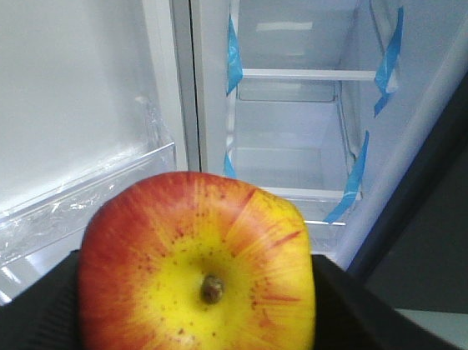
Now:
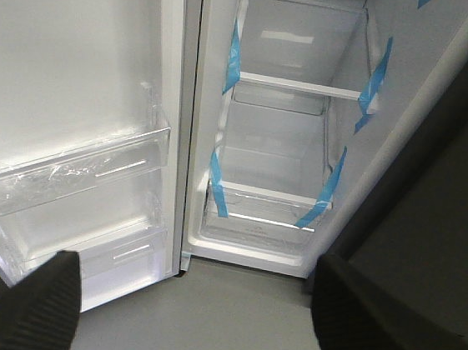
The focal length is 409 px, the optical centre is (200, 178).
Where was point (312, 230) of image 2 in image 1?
[343, 224]
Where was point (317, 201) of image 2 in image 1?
[344, 193]
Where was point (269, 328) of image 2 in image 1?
hidden
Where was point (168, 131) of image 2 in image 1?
[173, 146]
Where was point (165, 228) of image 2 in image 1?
hidden
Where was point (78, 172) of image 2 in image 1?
[80, 206]
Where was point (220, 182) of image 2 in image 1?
hidden
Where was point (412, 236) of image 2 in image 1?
[456, 219]
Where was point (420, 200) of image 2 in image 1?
[461, 180]
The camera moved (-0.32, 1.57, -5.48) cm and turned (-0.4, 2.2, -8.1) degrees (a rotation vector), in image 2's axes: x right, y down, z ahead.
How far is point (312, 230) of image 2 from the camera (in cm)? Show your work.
In image 1: (343, 224)
Lens distortion: small
Corrected for the turn = (343, 224) rotated by (0.4, -2.2, 8.1) degrees = (318, 239)
Shift in y = 239 - 230 = 9 px, too small to triangulate
Depth ~ 103.9 cm
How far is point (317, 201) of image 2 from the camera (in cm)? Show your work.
In image 1: (344, 193)
Lens distortion: small
Corrected for the turn = (344, 193) rotated by (0.4, -2.2, 8.1) degrees = (323, 209)
Shift in y = 209 - 201 = 8 px, too small to triangulate
Depth ~ 96.3 cm
